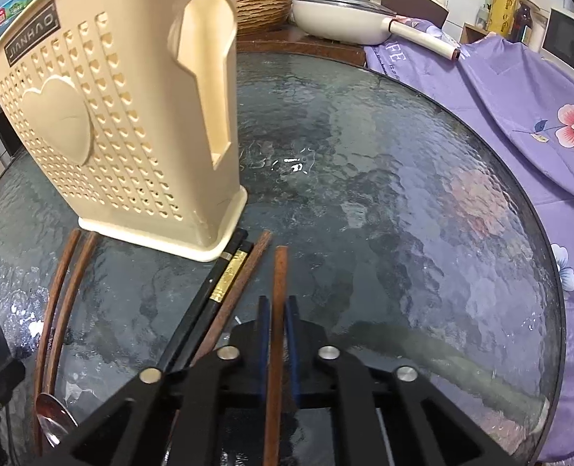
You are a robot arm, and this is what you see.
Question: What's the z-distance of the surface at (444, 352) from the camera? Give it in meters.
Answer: 0.118 meters

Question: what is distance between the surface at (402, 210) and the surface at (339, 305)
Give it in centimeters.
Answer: 9.3 centimeters

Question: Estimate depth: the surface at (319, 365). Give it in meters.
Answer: 0.072 meters

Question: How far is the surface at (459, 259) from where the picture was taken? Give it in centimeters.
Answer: 15.6 centimeters

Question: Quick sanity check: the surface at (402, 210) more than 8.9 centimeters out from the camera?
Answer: yes

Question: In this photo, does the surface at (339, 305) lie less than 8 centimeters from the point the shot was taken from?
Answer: no

